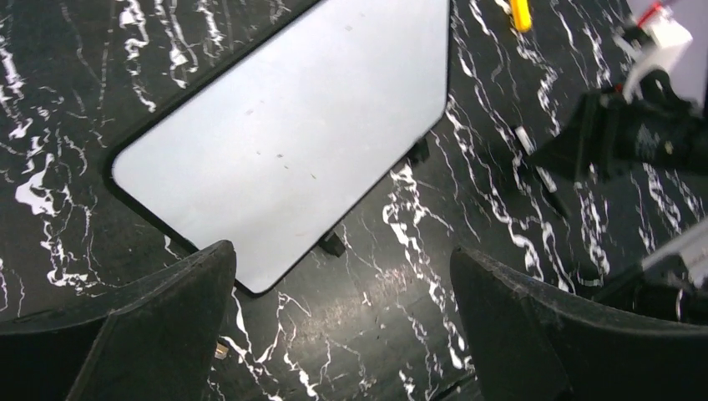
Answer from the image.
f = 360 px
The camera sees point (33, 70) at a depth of 34 centimetres.
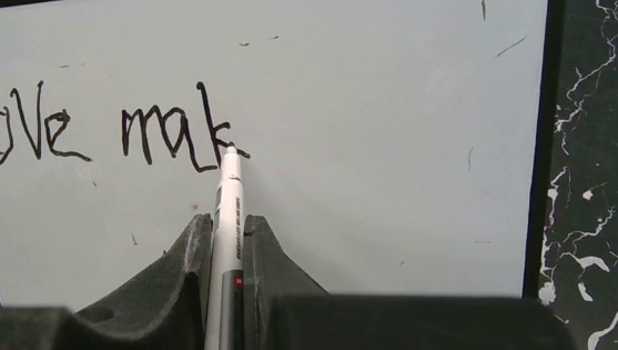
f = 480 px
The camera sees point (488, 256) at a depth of 22 centimetres.
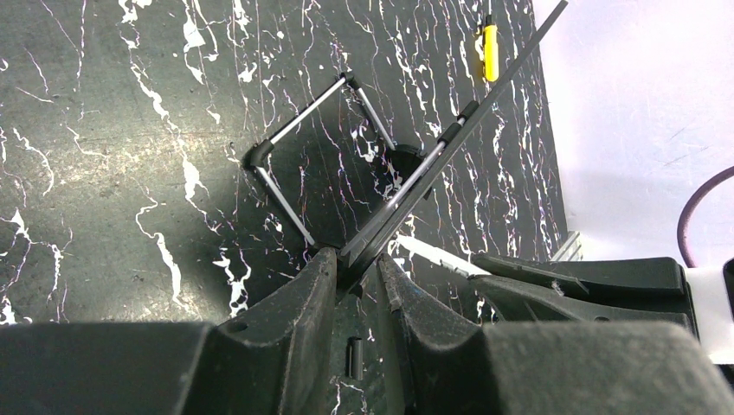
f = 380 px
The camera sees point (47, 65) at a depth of 22 centimetres.
